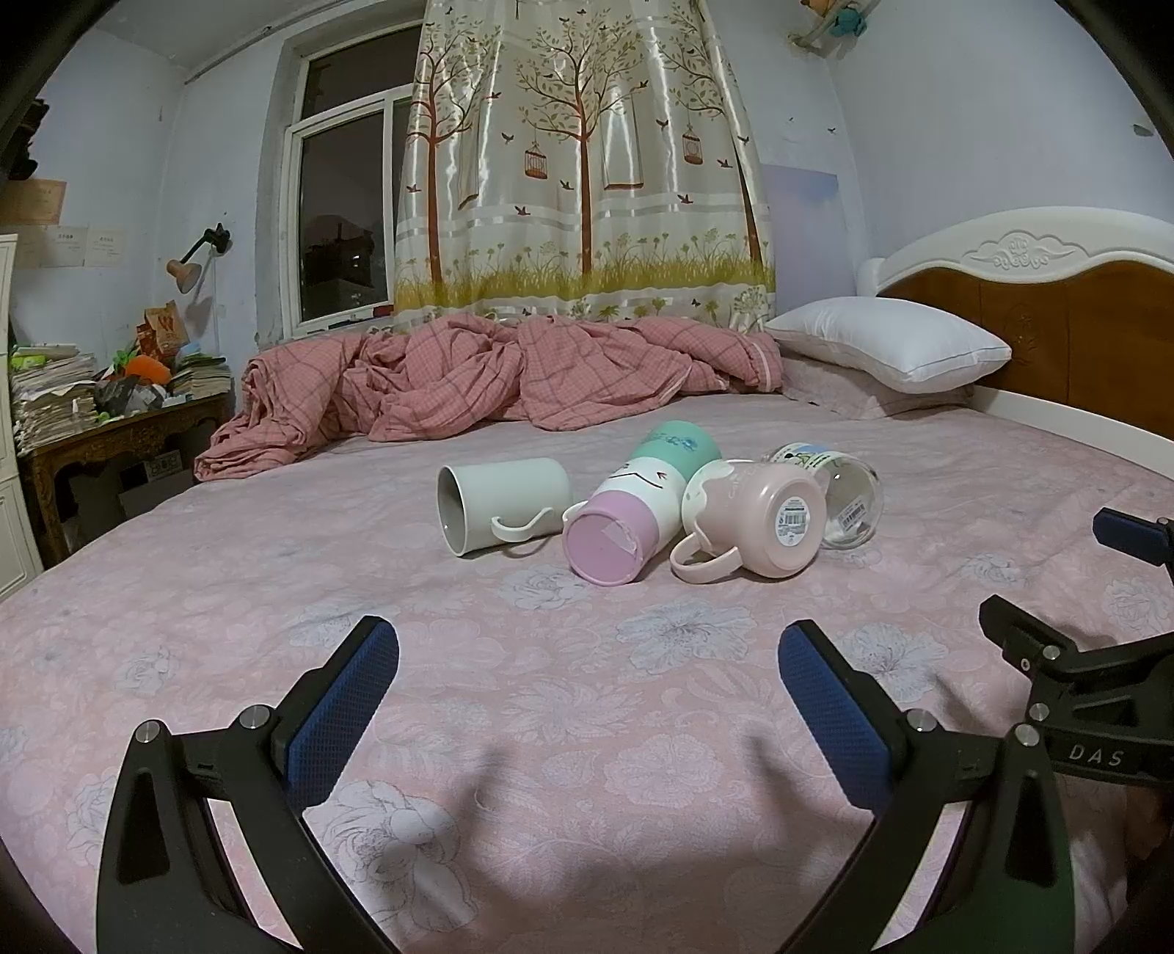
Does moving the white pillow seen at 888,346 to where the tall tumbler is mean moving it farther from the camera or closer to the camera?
closer
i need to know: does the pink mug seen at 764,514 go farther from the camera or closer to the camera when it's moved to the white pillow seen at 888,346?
farther
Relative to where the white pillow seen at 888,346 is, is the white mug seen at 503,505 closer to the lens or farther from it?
closer
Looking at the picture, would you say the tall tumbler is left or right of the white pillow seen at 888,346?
left
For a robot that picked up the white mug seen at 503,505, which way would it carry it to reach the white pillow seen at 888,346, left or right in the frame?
right
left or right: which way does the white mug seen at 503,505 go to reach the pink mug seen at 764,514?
right
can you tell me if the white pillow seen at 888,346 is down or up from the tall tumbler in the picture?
up
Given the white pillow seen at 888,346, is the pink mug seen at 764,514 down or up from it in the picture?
down
